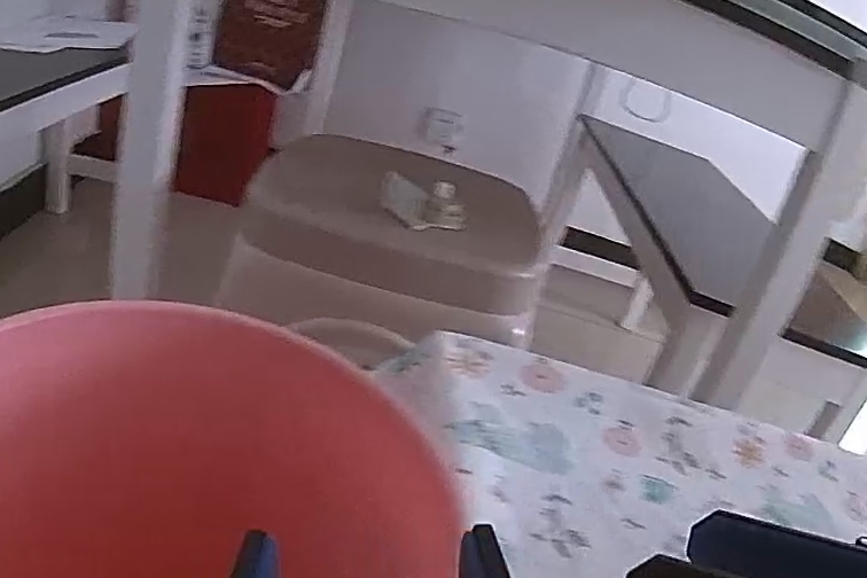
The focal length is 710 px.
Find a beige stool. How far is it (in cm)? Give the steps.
Pixel: (318, 248)
Endpoints: (241, 215), (541, 278)
Span in pixels = √((541 − 241)² + (278 − 215)²) = 307 px
Actual span ≈ 25.4 cm
Depth = focal length × actual span / span in pixels = 710 × 25.4 / 307 = 58.7 cm
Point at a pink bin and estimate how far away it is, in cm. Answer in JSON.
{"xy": [69, 475], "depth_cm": 30.2}
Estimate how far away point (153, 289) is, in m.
0.658
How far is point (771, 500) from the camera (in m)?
0.353
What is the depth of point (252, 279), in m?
0.581
